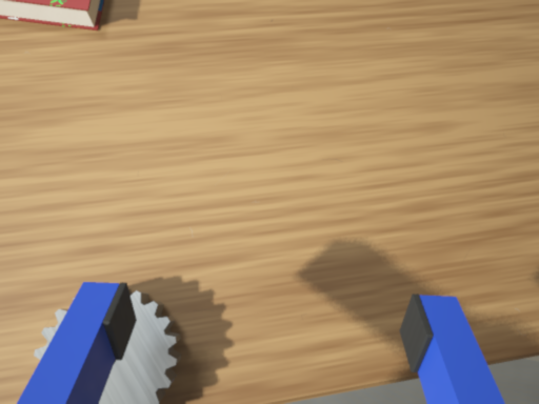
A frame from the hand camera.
**Question:** For alignment with point (x=493, y=100), would you move the gripper left or right? Tell me briefly.
**Answer:** Easy: right.

**Question:** Could you work out how far sideways the hand has to go to line up with point (x=192, y=2)? Tell me briefly.
**Answer:** For point (x=192, y=2): 4.7 centimetres to the left.

**Question:** Sighting down the gripper, is point (x=188, y=239) within 2.7 centimetres of that line? Yes or no?
**Answer:** No

